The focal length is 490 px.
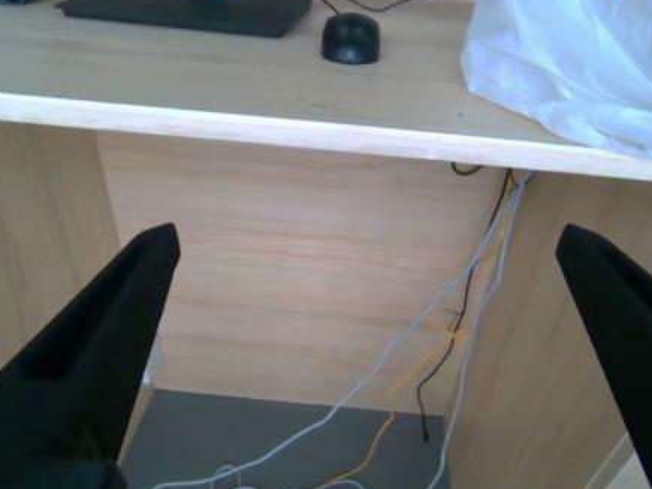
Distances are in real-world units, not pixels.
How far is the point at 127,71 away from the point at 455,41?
313 mm

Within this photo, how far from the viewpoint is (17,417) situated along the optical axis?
0.07m

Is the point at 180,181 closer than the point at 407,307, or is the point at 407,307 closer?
the point at 180,181

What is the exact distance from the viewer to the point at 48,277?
751 millimetres

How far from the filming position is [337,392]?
112.4 cm

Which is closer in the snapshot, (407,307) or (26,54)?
(26,54)

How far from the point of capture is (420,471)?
1.04 metres

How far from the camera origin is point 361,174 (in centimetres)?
82.4

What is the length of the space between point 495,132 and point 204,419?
1.01 m

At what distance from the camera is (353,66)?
411 mm

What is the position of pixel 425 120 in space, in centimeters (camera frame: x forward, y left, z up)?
(31.9, -6.4, 8.0)

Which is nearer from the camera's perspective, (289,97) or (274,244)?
(289,97)

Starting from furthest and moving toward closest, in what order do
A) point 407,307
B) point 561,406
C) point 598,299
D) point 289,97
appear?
point 407,307 > point 561,406 > point 289,97 > point 598,299

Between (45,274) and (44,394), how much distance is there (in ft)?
2.53

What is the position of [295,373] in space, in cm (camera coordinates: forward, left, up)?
(110.3, 7.3, -29.4)

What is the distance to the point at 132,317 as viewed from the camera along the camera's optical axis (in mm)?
98

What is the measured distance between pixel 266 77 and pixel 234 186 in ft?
1.63

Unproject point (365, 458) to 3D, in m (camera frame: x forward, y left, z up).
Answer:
(1.057, -0.085, -0.471)

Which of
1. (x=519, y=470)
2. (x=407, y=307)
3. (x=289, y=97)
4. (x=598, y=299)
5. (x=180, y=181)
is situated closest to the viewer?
(x=598, y=299)

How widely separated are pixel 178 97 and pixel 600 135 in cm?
26.7

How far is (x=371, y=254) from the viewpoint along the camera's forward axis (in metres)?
0.91

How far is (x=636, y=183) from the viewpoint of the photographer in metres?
0.50

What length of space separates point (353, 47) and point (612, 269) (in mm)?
360
